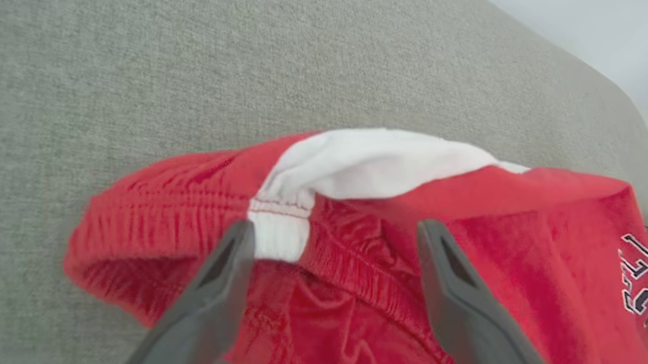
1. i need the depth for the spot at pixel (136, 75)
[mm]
136
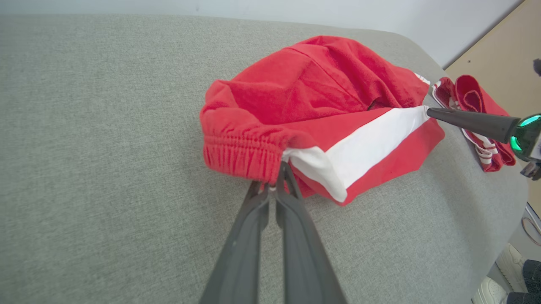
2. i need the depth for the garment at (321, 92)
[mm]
179
